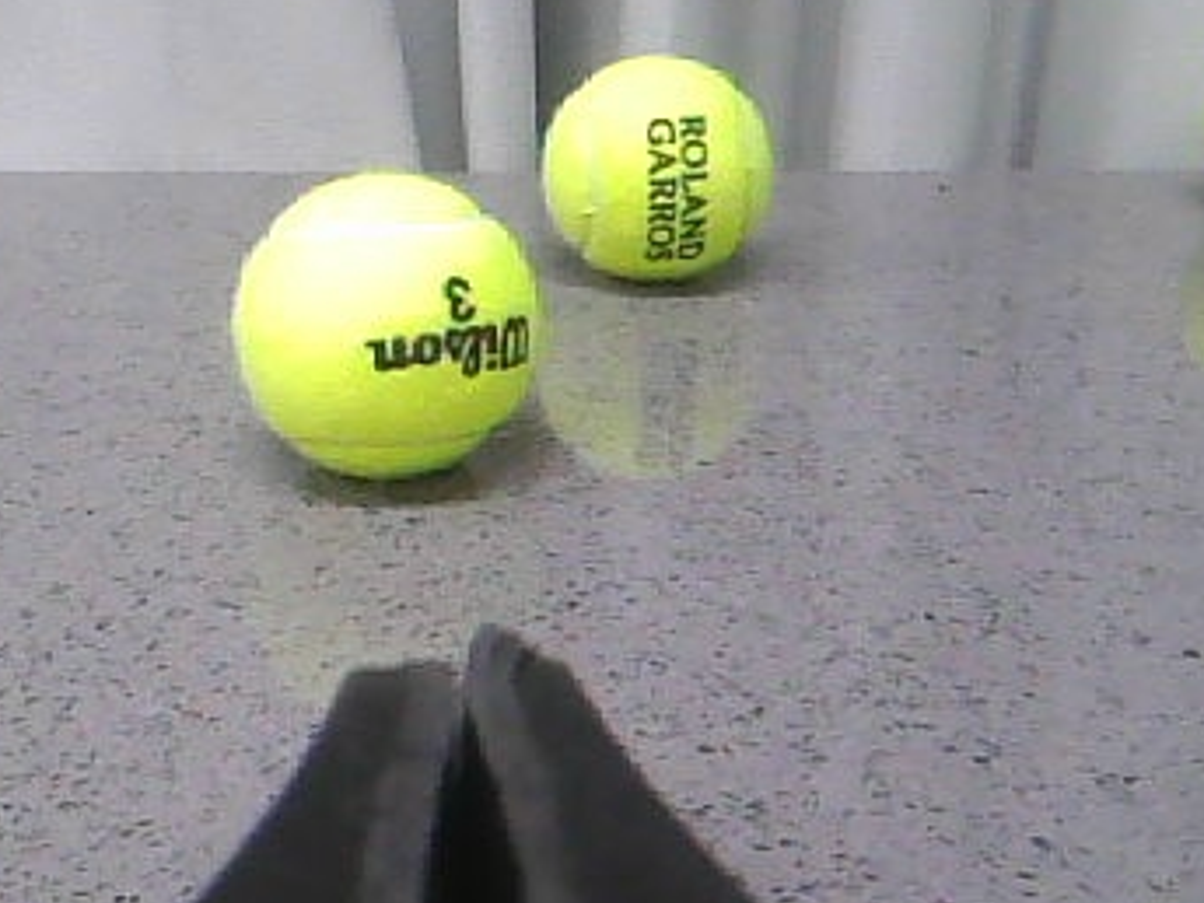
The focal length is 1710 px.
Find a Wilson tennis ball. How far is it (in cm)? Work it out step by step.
Pixel: (386, 299)
Endpoints: (278, 432), (491, 219)
Size in the image = sqrt((491 - 278)**2 + (432 - 219)**2) = 301 px
Physical size ~ 6.5 cm
Distance = focal length * physical size / size in the image = 1710 * 6.5 / 301 = 36.9 cm
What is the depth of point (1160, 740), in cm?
29.0
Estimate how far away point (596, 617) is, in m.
0.33
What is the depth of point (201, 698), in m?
0.31
